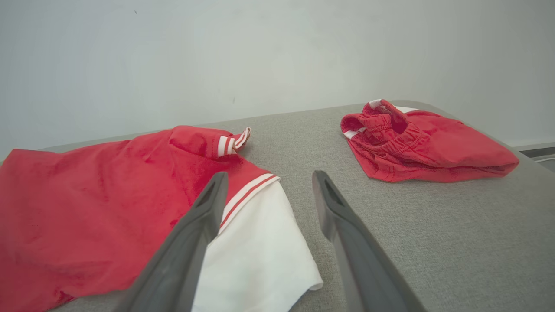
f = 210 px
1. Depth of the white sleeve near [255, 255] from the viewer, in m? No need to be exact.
0.17 metres
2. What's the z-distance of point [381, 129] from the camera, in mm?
246 millimetres
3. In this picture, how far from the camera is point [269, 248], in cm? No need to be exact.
17 centimetres
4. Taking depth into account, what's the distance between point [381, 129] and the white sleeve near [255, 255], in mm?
193 millimetres
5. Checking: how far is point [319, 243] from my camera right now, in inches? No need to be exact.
7 inches
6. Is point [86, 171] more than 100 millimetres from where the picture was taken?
yes
